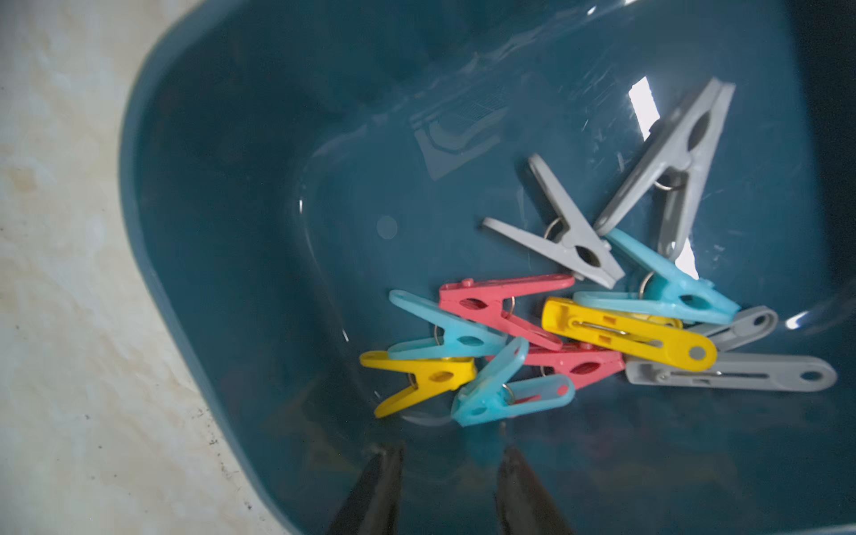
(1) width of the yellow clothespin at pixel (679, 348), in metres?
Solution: About 0.014 m, judging by the image.
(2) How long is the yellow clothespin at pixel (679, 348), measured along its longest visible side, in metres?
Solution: It's 0.068 m long.
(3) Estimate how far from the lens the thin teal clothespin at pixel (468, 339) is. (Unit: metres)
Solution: About 0.138 m from the camera.
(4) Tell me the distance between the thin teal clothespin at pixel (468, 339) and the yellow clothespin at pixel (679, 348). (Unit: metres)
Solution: Around 0.083 m.
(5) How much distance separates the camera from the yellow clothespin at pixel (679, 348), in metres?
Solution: Looks like 0.118 m.
